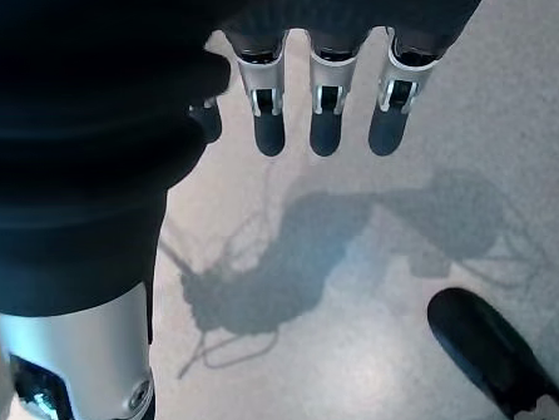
What's the z-distance of the surface at column 494, row 378 from the camera in inches? Answer in JSON.
=> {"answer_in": 15.7}
In the actual world, the surface at column 83, row 198 is how far from the surface at column 446, row 266 in inches? Answer in JSON.
=> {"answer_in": 18.5}
dist the surface at column 494, row 378 to the surface at column 520, row 266 in inches? Answer in JSON.
=> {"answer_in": 5.0}
what's the gap in depth from the surface at column 466, row 122 to the surface at column 6, row 399
Give it in inches. Answer in JSON.
=> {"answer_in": 8.2}
Distance from camera: which is greater, the surface at column 83, row 198 or the surface at column 520, row 266? Answer in JSON.
=> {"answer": "surface at column 520, row 266"}
Can you measure the surface at column 473, row 119 to the surface at column 6, row 399 in inches? Answer in JSON.
=> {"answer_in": 34.0}
